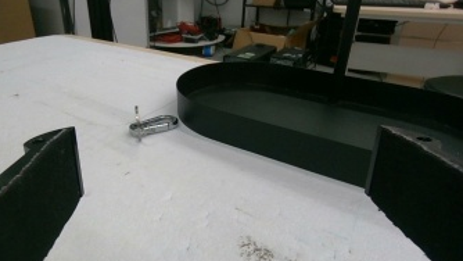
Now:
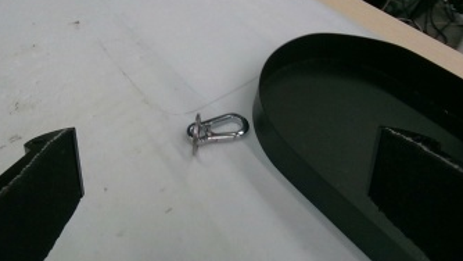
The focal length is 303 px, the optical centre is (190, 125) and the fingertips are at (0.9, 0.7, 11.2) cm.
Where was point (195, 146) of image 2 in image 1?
[139, 138]
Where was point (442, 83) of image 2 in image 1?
[300, 76]
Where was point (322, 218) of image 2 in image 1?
[249, 153]
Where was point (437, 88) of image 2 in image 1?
[298, 80]
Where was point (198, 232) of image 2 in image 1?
[157, 179]
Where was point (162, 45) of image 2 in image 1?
[96, 95]
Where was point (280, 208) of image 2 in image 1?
[217, 155]
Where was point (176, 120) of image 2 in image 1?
[119, 128]
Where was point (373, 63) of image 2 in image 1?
[254, 79]
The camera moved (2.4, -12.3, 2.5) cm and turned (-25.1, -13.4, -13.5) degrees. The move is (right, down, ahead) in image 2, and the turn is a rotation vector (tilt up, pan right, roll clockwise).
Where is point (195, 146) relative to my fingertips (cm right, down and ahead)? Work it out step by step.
Match in image 1: (139, 138)
Lens distortion: small
Corrected for the turn = (139, 138) rotated by (25.1, 13.4, 13.5) degrees = (225, -5)
Disparity in y = -5 − 146 = -151 px
Pixels from centre = -5 − 125 = -130 px
Depth = (focal length × move down − pixels from centre × move ahead) / disparity = (303 × (-12.3) − (-130) × 2.5) / (-151) = (-3726.9 − (-325)) / (-151) = -3401.9 / (-151) = 22.5 cm
Right of the camera = (x − centre x) × depth / focal length = (195 − 190) × 22.5 / 303 = 0.4 cm
Down from the camera = (y − centre y) × depth / focal length = (146 − 125) × 22.5 / 303 = 1.6 cm
From the fingertips = (right, down, depth) − fingertips = (0.4, 1.6, 22.5) − (0.9, 0.7, 11.2) = (-0.5, 0.9, 11.3) cm
Between the fingers? no
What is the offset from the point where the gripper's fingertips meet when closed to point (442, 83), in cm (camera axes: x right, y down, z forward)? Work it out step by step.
Match in image 1: (300, 76)
Lens distortion: small
Corrected for the turn = (300, 76) rotated by (25.1, 13.4, 13.5) degrees = (452, -51)
Disparity in y = -51 − 83 = -134 px
Pixels from centre = -51 − 125 = -176 px
Depth = (focal length × move down − pixels from centre × move ahead) / disparity = (303 × (-12.3) − (-176) × 2.5) / (-134) = (-3726.9 − (-440)) / (-134) = -3286.9 / (-134) = 24.5 cm
Right of the camera ≈ 20.6 cm
Down from the camera ≈ -3.4 cm
From the fingertips = (right, down, depth) − fingertips = (20.6, -3.4, 24.5) − (0.9, 0.7, 11.2) = (19.7, -4.1, 13.3) cm
Between the fingers? no
